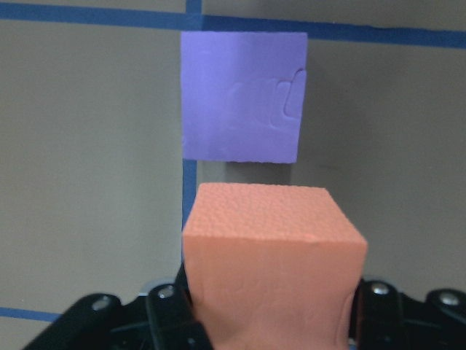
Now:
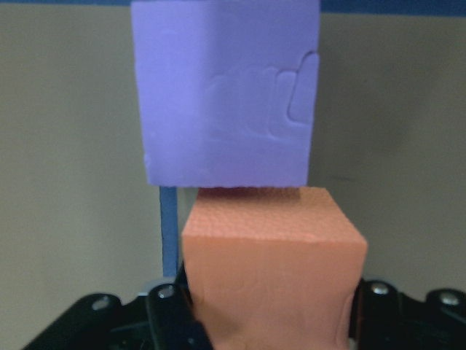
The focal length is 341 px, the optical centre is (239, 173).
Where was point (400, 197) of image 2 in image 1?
[374, 185]
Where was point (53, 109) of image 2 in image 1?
[103, 105]
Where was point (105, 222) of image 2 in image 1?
[137, 197]
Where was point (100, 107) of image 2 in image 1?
[140, 105]
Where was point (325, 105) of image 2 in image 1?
[315, 109]
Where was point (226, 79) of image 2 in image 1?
[242, 86]
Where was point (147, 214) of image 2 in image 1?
[171, 192]
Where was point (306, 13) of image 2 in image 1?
[298, 43]
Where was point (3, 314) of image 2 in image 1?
[45, 274]
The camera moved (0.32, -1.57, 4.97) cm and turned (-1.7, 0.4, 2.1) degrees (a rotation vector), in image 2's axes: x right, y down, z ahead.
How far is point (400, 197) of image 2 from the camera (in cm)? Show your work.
In image 1: (374, 185)
Lens distortion: small
Corrected for the turn = (374, 185) rotated by (1.7, -0.4, -2.1) degrees = (371, 170)
Disparity in x = 371 - 400 = -29 px
Pixels from centre = 371 - 239 = 132 px
Depth = (focal length * move right - pixels from centre * move ahead) / disparity = (341 * 0.32 - 132 * 4.97) / (-29) = (109.12 - 656.04) / (-29) = -546.92 / (-29) = 18.9 cm
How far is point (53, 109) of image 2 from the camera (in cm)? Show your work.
In image 1: (103, 105)
Lens distortion: small
Corrected for the turn = (103, 105) rotated by (1.7, -0.4, -2.1) degrees = (97, 99)
Disparity in x = 97 - 53 = 44 px
Pixels from centre = 97 - 239 = -142 px
Depth = (focal length * move right - pixels from centre * move ahead) / disparity = (341 * 0.32 - (-142) * 4.97) / 44 = (109.12 - (-705.74)) / 44 = 814.86 / 44 = 18.5 cm
